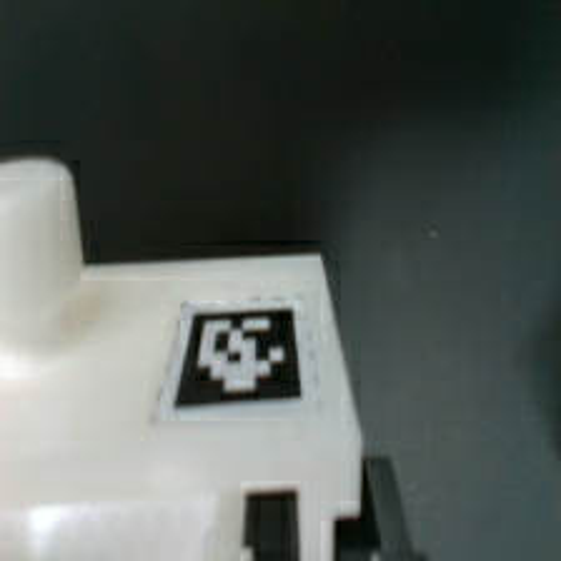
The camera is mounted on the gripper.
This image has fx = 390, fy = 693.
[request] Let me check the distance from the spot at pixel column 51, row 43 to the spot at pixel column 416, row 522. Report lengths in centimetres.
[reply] 12.6
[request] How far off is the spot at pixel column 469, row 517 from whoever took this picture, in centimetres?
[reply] 12.4
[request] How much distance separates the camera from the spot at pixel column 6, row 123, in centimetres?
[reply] 10.0
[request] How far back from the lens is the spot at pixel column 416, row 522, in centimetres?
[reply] 12.4
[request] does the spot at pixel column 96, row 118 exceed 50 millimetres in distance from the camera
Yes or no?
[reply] Yes
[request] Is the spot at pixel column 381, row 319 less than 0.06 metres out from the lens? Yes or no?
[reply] No
